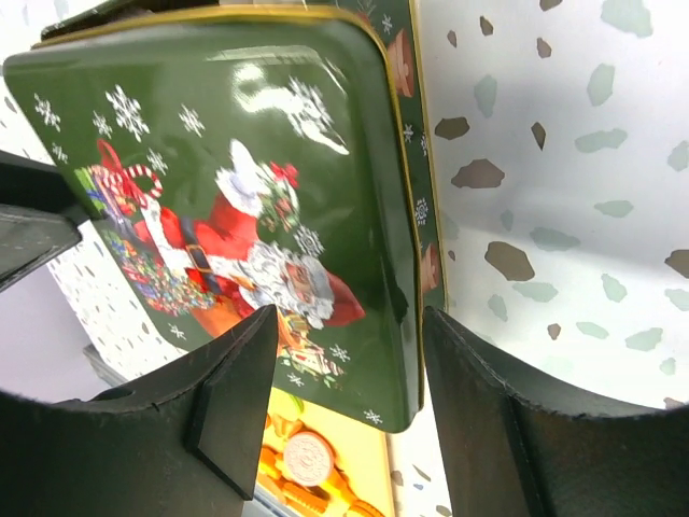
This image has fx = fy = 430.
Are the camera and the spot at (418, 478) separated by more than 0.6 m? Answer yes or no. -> No
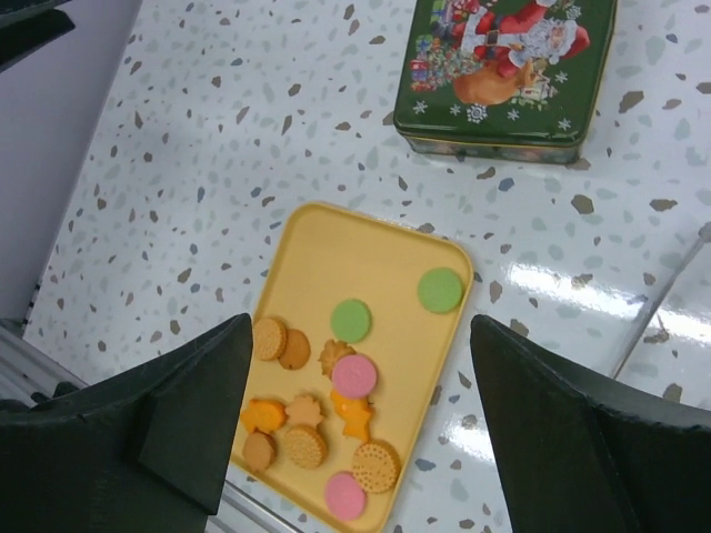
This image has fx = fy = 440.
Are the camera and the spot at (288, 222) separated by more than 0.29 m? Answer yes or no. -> Yes
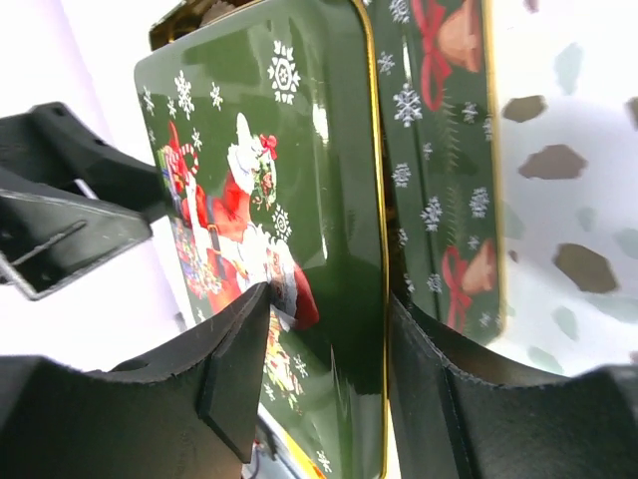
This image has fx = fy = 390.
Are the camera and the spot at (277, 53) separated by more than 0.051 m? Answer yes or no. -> Yes
